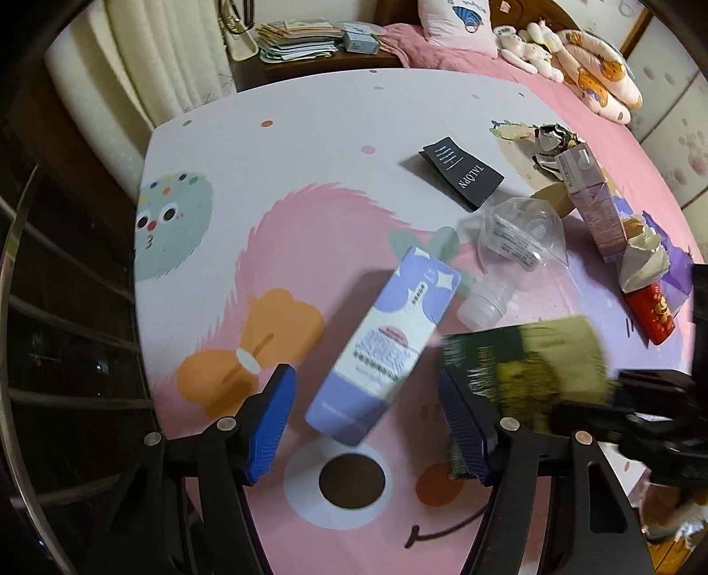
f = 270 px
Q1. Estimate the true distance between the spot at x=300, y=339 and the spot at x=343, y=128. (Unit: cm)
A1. 21.9cm

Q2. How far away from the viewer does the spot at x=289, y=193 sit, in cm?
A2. 21.2cm

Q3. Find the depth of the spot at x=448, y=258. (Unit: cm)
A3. 20.3cm

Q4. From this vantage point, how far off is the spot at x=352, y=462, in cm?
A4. 15.1cm

